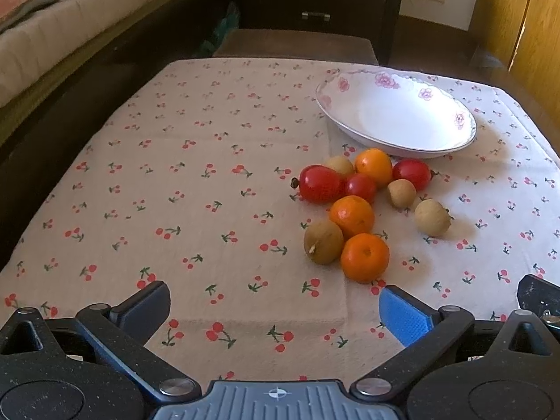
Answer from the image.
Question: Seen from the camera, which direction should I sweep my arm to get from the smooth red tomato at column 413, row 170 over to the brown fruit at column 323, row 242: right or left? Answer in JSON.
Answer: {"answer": "left"}

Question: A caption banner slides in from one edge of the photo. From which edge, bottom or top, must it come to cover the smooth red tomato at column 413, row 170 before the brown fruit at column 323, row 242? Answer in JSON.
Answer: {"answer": "top"}

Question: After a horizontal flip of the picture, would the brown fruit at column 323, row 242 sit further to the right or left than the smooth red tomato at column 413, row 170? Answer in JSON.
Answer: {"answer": "right"}

